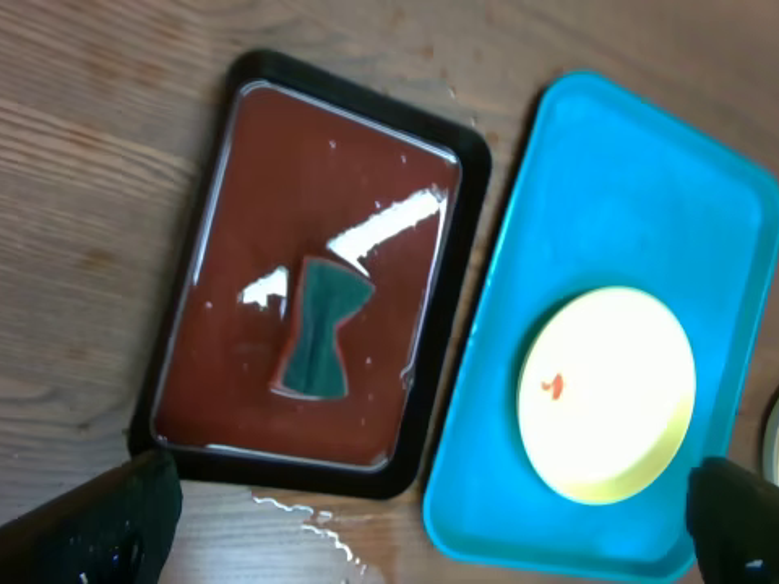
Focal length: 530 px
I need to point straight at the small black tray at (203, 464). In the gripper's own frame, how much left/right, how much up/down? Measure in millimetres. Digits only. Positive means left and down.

[154, 185]

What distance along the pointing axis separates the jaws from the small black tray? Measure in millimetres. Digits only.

193

